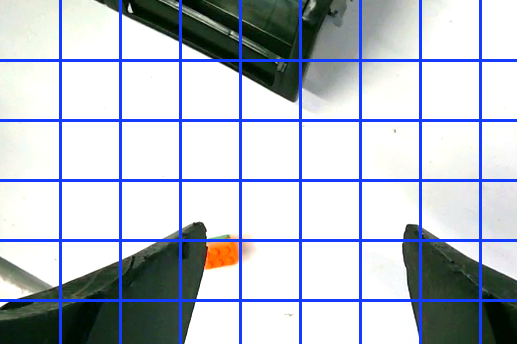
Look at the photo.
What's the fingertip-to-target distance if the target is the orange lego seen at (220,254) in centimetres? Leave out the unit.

13.8

